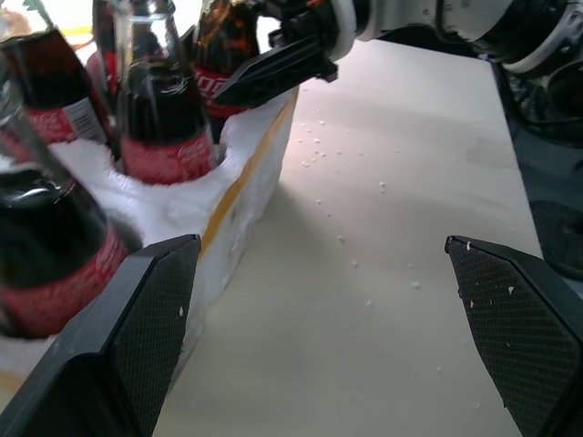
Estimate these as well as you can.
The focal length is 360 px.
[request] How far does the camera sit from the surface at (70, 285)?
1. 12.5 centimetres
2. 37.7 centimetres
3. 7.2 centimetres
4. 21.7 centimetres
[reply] 1
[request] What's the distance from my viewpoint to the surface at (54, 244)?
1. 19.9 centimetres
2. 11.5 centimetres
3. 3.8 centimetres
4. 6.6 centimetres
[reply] 2
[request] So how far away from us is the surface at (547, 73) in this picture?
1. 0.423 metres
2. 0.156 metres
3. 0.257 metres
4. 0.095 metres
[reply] 3
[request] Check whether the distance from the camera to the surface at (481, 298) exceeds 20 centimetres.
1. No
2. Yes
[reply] 1
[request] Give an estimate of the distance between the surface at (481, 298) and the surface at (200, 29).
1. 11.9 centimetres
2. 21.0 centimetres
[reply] 2
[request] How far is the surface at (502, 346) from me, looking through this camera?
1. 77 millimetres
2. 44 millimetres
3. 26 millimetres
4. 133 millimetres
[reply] 1
